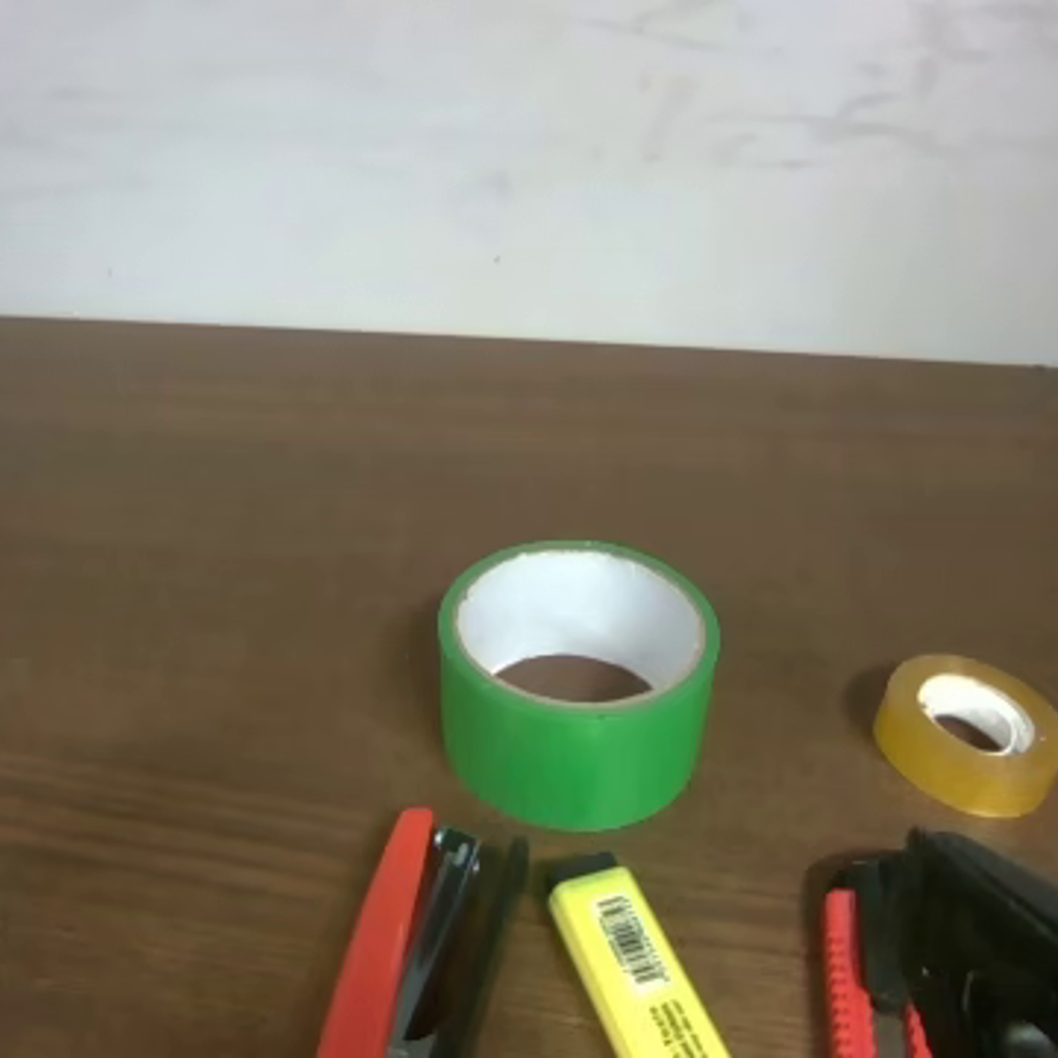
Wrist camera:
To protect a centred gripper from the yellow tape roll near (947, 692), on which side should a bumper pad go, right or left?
right

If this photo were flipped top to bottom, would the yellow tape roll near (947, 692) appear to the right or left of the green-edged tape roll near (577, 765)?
right

